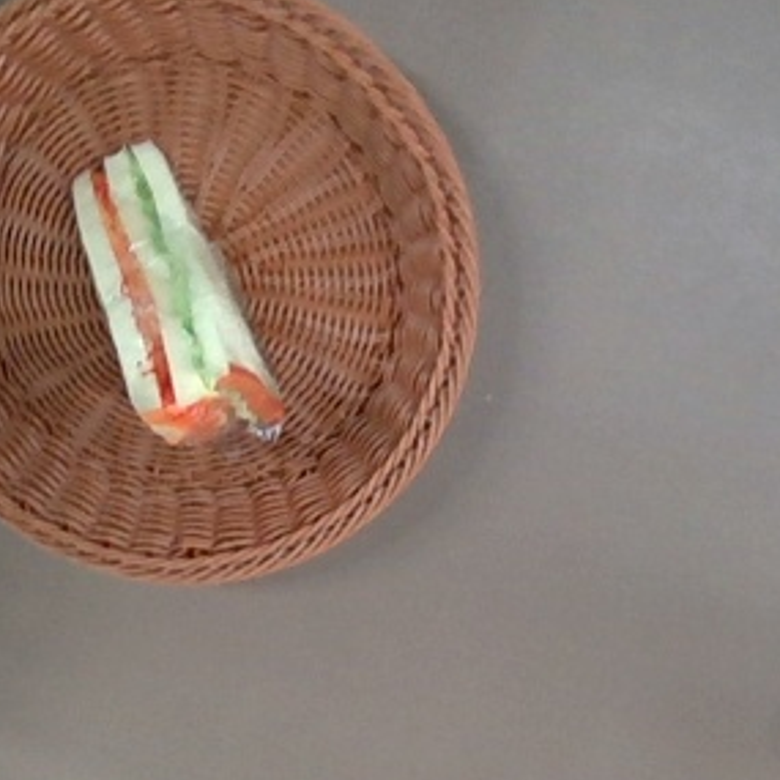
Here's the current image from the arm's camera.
### Across, is the sandwich bigger than 2.5 centimeters?
A) No
B) Yes
B

### Tell me the distance from the viewpoint to the sandwich.
A) 11.1 centimeters
B) 22.5 centimeters
C) 45.7 centimeters
C

